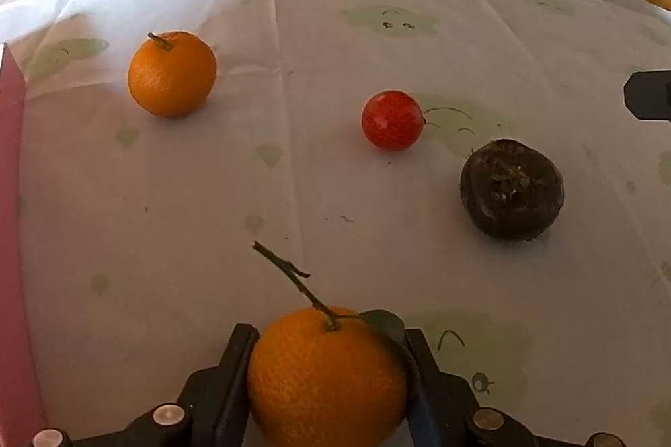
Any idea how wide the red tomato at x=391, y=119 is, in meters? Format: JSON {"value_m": 0.026}
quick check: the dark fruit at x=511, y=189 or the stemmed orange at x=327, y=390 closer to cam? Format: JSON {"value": "stemmed orange"}
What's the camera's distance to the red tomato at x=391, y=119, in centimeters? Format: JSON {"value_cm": 16.1}
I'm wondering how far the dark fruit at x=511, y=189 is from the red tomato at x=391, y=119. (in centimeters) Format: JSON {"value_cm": 5.5}
